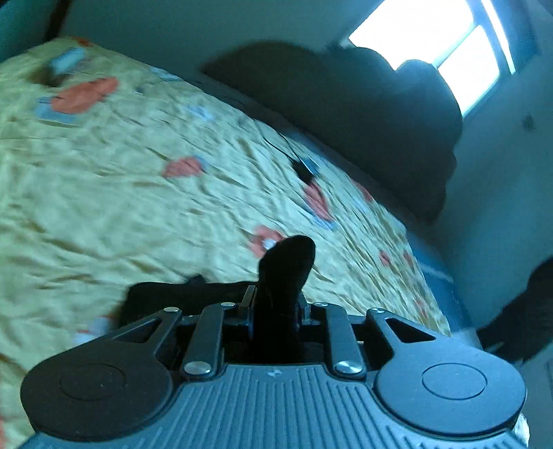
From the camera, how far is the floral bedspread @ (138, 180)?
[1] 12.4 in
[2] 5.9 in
[1]
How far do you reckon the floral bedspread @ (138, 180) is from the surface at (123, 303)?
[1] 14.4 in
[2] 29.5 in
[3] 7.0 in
[3]
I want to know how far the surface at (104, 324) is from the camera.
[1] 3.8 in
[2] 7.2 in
[2]
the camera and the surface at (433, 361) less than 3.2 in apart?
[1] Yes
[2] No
[1]
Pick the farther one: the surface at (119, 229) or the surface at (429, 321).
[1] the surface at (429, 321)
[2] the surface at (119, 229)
[1]
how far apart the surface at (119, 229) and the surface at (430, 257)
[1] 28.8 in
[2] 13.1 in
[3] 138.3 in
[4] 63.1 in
[4]
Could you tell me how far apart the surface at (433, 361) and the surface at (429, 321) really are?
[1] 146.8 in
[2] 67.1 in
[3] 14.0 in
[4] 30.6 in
[4]
